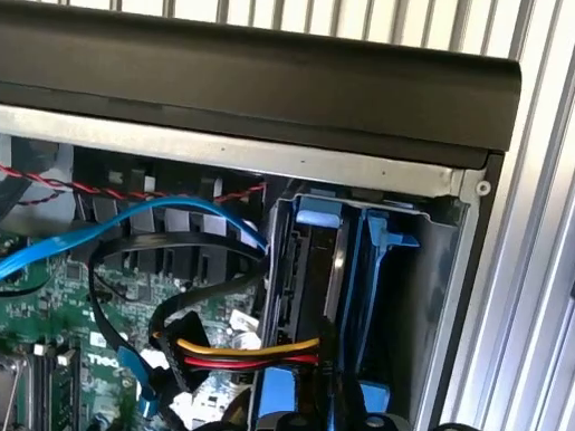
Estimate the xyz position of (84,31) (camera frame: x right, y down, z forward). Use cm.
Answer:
(-7.1, -6.5, 15.4)

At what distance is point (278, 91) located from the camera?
0.148 meters

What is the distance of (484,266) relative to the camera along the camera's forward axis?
325mm

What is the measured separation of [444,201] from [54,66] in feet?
0.494

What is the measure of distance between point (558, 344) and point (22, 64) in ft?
1.246

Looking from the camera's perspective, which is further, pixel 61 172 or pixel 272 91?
pixel 61 172

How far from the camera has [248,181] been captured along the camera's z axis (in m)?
0.224

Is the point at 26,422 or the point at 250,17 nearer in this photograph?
the point at 250,17

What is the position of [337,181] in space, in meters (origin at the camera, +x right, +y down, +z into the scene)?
(0.017, -0.012, 0.152)

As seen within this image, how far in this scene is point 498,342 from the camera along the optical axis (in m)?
0.335

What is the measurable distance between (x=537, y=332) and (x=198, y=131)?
0.306 m

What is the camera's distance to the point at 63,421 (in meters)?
0.350

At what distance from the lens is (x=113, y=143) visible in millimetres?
158

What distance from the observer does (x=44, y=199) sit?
259 mm

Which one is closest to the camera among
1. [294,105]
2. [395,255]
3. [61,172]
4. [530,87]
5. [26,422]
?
[294,105]

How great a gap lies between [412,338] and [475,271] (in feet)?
0.218

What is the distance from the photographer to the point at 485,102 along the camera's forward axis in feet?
0.464

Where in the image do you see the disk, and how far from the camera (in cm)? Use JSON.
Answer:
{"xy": [308, 283], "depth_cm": 18.1}
